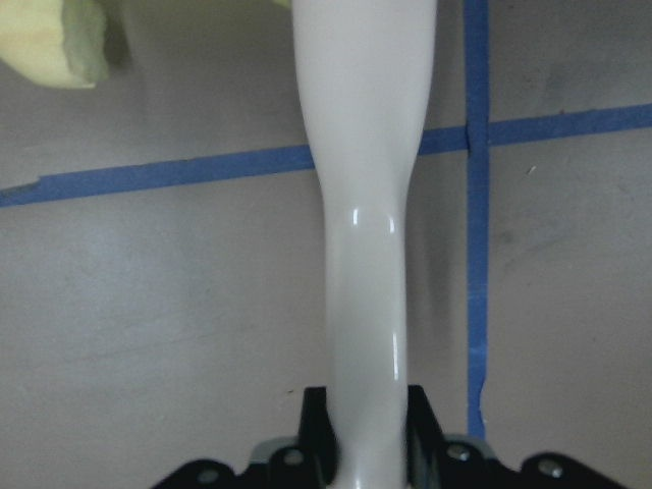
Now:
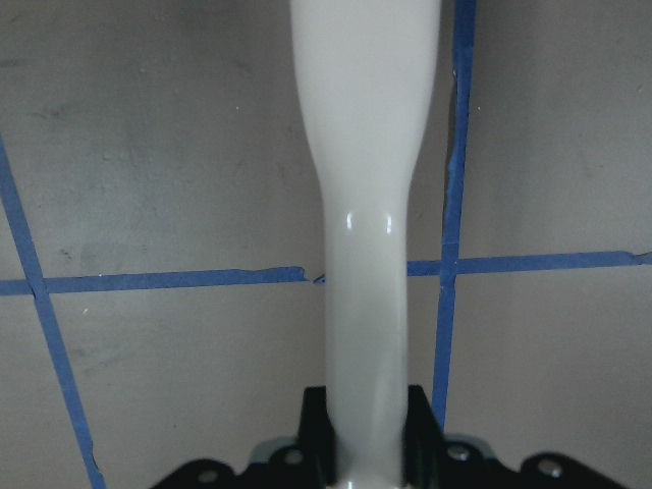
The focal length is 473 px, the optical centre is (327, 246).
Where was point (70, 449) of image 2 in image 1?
[450, 391]
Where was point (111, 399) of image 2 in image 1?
[523, 307]
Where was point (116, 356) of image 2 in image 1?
[548, 238]
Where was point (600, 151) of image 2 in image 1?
out of view
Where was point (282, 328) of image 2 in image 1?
out of view
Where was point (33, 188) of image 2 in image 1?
out of view
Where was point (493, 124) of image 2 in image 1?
out of view
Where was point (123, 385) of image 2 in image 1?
[544, 284]
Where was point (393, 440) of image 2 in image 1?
moved
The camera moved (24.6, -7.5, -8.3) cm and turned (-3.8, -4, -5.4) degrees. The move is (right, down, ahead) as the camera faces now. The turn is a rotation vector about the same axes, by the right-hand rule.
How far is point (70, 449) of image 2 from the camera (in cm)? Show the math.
Match in image 1: (450, 391)
Lens distortion: small
Corrected for the turn = (450, 391) rotated by (3.8, 4, 5.4) degrees = (470, 372)
Disparity in x = 470 - 70 = 400 px
Pixels from centre = 470 - 327 = 143 px
Depth = (focal length * move right - pixels from centre * move ahead) / disparity = (473 * 24.6 - 143 * (-8.3)) / 400 = (11635.8 - (-1186.9)) / 400 = 12822.7 / 400 = 32.1 cm
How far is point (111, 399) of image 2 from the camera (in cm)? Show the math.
Match in image 1: (523, 307)
Lens distortion: small
Corrected for the turn = (523, 307) rotated by (3.8, 4, 5.4) degrees = (556, 297)
Disparity in x = 556 - 111 = 445 px
Pixels from centre = 556 - 327 = 229 px
Depth = (focal length * move right - pixels from centre * move ahead) / disparity = (473 * 24.6 - 229 * (-8.3)) / 445 = (11635.8 - (-1900.7)) / 445 = 13536.5 / 445 = 30.4 cm
